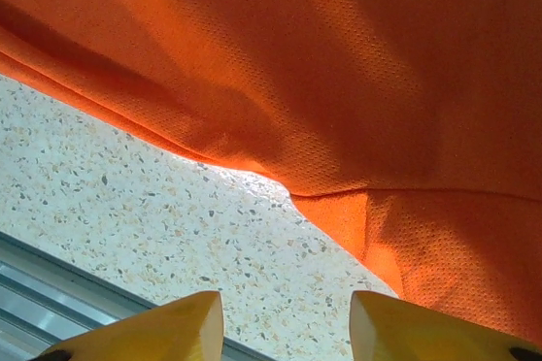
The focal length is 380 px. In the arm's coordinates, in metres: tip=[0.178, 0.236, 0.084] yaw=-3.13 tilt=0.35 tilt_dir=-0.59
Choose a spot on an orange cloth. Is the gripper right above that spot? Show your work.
Orange cloth: pixel (396, 76)
Going straight down, the gripper lands at: (325, 228)
Error right in the image ≈ 0.022 m
Error up in the image ≈ 0.055 m
Image right, in the arm's axes = (cos(yaw), sin(yaw)) = (cos(-3.13), sin(-3.13)) = (-1.000, -0.012)
Image up, in the arm's axes = (-sin(yaw), cos(yaw)) = (0.012, -1.000)
Move = error right * image right + error up * image up = 0.022 * (-1.000, -0.012) + 0.055 * (0.012, -1.000) = (-0.021, -0.055) m
Target = tip + move = (0.178, 0.236) + (-0.021, -0.055) = (0.157, 0.181) m
Length of the move = sqrt((-0.021)^2 + (-0.055)^2) = 0.059 m
Lined up (within 0.02 m)? 0.059 >= 0.02, so no
